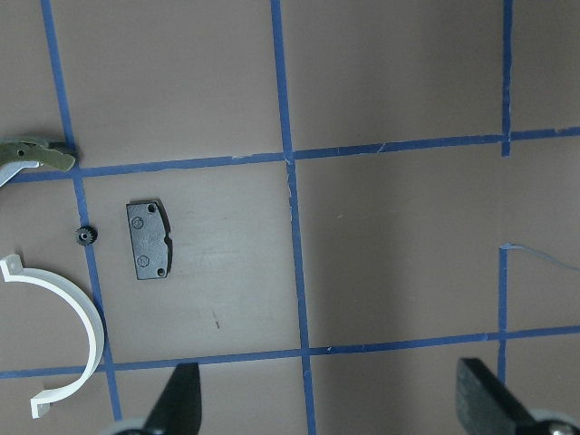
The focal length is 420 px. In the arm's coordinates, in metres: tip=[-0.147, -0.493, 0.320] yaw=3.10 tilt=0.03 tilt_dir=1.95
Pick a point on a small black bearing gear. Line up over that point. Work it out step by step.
Small black bearing gear: at (85, 235)
Going straight down, the gripper lands at: (301, 228)
Gap right in the picture: about -0.246 m
Gap up in the picture: about 0.000 m
Picture right, in the arm's axes = (cos(yaw), sin(yaw)) = (cos(3.10), sin(3.10)) = (-0.999, 0.042)
Picture up, in the arm's axes = (-sin(yaw), cos(yaw)) = (-0.042, -0.999)
Move = gap right * picture right + gap up * picture up = -0.246 * (-0.999, 0.042) + 0.000 * (-0.042, -0.999) = (0.246, -0.010) m
Target = tip + move = (-0.147, -0.493) + (0.246, -0.010) = (0.099, -0.503) m
Distance to move = sqrt(0.246^2 + (-0.010)^2) = 0.246 m
Already lined up (within 0.02 m)? 0.246 >= 0.02, so no
